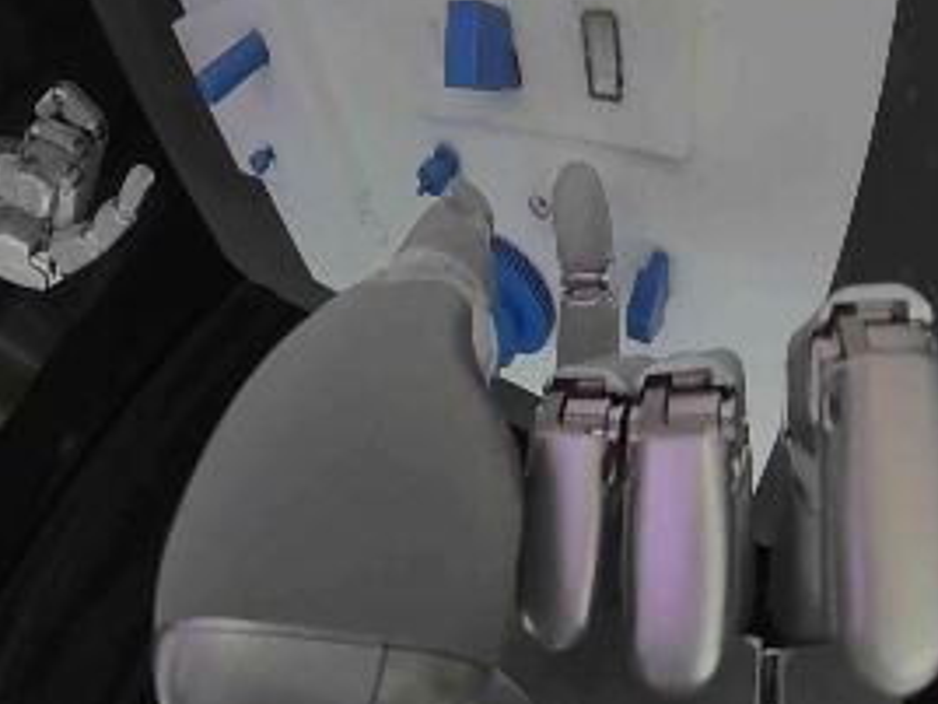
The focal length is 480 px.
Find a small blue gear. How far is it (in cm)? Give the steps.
Pixel: (526, 316)
Edge pixels: (525, 253), (525, 352)
Size in pixels = 352 - 253 = 99 px
Actual size ≈ 4.6 cm
Depth = focal length × actual size / size in pixels = 480 × 4.6 / 99 = 22.3 cm
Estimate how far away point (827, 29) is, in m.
0.095
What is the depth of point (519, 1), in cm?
13.5
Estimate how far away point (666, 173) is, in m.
0.150
